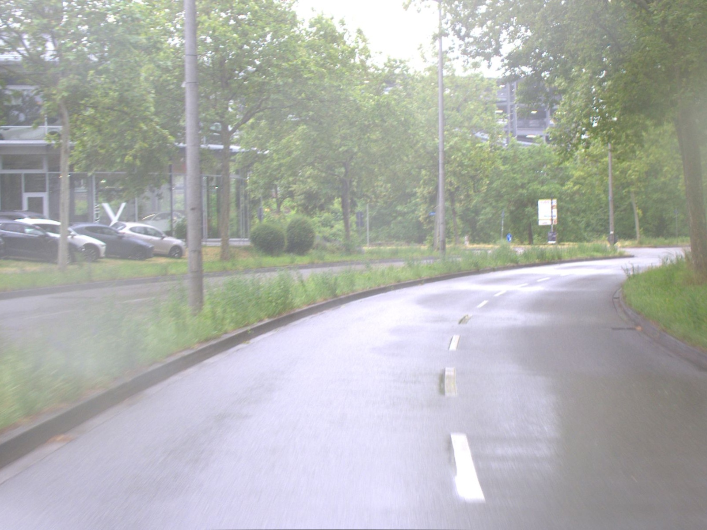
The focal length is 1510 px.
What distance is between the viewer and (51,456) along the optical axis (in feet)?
34.3

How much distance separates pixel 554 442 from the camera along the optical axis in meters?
11.5

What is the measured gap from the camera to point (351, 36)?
60.7 meters

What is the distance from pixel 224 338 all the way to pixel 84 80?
22810 mm

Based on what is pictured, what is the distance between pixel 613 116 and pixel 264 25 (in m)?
17.3

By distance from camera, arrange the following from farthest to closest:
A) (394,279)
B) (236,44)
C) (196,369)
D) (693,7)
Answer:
(236,44), (394,279), (693,7), (196,369)

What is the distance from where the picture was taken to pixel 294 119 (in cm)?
6184

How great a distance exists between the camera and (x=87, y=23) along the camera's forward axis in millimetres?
44742

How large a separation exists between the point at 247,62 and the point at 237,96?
12.2 ft

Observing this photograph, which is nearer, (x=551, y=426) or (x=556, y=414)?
(x=551, y=426)

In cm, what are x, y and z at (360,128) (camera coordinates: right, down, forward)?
(33, -617, 6896)

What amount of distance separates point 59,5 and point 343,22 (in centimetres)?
1698

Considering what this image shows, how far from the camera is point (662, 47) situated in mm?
42041

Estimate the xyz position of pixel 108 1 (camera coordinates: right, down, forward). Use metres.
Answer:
(-6.95, -7.45, 42.90)

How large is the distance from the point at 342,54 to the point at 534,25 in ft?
62.8

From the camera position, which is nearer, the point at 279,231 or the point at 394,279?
the point at 394,279

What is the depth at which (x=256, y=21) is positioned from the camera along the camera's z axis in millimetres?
58399

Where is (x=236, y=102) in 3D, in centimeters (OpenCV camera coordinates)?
(-433, -598, 5605)

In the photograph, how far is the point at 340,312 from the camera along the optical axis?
28636 mm

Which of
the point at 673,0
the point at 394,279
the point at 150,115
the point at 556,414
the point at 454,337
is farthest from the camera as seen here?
the point at 150,115

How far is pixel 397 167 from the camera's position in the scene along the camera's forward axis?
253 ft

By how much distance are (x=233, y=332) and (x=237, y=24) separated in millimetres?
36398

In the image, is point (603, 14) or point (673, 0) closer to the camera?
point (673, 0)
